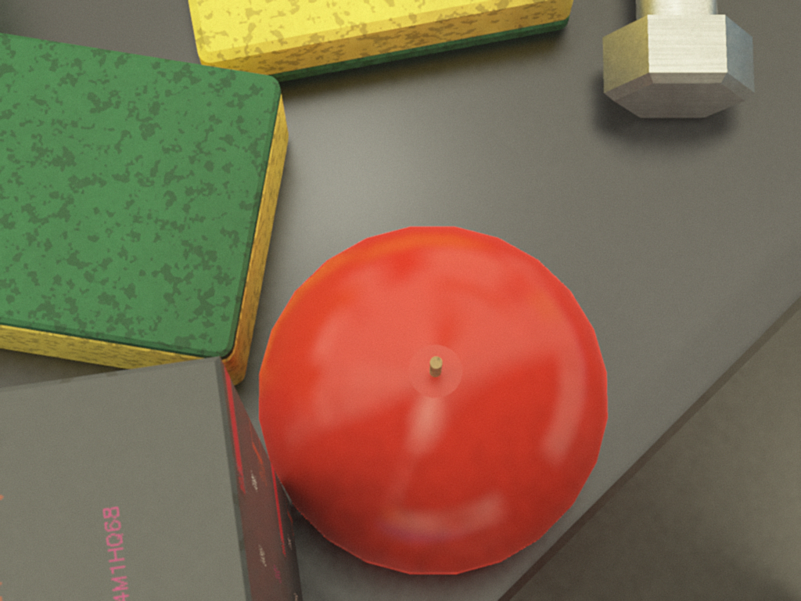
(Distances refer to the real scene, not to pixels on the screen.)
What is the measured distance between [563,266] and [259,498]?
165 millimetres

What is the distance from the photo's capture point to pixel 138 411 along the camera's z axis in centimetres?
29.7

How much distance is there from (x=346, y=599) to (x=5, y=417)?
197 mm

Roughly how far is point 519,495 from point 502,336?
0.110 ft

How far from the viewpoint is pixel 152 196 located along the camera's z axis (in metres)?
0.460

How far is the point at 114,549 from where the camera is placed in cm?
29.3

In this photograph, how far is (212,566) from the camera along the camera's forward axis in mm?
292

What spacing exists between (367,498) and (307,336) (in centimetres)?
3.6

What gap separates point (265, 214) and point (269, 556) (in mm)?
137

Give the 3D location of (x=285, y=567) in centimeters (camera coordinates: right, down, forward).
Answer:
(-2.3, 5.4, 41.6)

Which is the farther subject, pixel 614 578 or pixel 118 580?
pixel 614 578

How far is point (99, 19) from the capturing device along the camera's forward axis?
511 millimetres

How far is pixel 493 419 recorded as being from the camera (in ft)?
1.380

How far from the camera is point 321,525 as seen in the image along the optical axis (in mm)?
442

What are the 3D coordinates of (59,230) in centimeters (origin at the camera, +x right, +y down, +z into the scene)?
(-7.6, -1.6, 45.8)

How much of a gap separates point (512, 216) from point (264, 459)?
13.1 centimetres

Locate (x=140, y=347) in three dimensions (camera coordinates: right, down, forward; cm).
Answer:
(-5.8, 1.0, 45.7)

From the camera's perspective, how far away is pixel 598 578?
1.550 ft

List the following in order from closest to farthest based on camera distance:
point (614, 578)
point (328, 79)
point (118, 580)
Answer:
point (118, 580) → point (614, 578) → point (328, 79)

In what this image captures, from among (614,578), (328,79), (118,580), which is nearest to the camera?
(118,580)

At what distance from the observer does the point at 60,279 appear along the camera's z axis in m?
0.456

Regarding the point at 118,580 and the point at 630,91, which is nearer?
the point at 118,580
